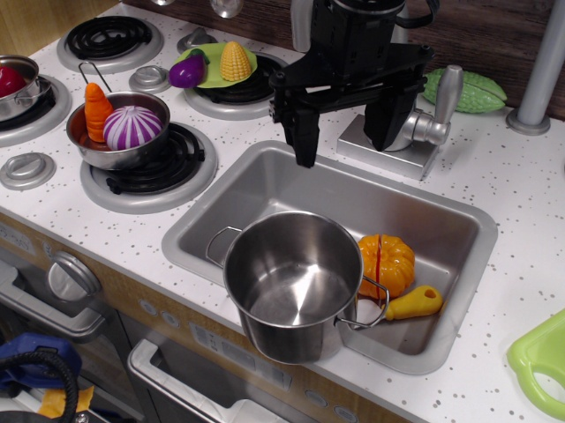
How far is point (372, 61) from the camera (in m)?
0.295
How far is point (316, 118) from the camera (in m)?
0.310
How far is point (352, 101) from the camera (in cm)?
32.4
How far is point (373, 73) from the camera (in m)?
0.303
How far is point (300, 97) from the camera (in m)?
0.307
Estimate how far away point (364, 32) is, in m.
0.277
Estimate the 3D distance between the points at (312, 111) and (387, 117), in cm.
5.9
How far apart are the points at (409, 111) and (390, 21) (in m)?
0.072
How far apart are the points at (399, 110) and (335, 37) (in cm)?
6.9
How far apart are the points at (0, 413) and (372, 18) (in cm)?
26.9
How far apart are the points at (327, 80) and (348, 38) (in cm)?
2.9
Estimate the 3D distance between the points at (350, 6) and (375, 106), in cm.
9.9
